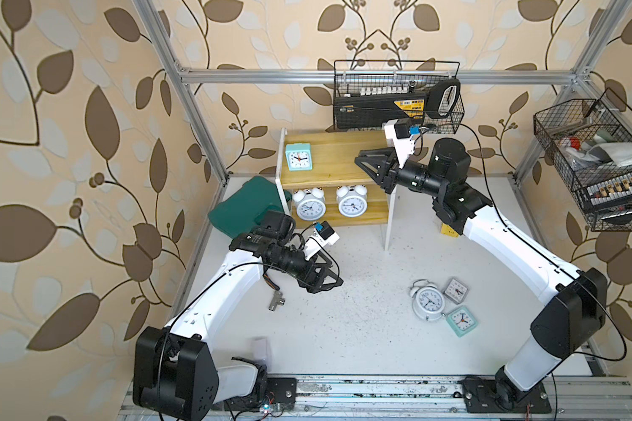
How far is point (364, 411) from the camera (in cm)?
73.8
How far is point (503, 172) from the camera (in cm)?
126.3
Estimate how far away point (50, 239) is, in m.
0.568
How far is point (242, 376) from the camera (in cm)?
60.9
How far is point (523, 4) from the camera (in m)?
0.799
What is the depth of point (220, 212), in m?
1.057
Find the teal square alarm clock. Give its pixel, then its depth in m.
(299, 155), 0.758 m
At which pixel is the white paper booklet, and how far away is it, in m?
(620, 154), 0.650 m
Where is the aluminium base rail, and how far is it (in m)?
(318, 397), 0.762 m
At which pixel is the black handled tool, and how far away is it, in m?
(437, 92), 0.856 m
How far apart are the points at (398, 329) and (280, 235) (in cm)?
44.7
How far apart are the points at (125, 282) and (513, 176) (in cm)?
133.4
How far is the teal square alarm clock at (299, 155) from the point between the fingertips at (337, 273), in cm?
30.5
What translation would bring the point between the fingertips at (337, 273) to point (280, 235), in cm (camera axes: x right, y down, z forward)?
-11.5, -10.7, -11.6
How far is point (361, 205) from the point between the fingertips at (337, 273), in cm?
20.9
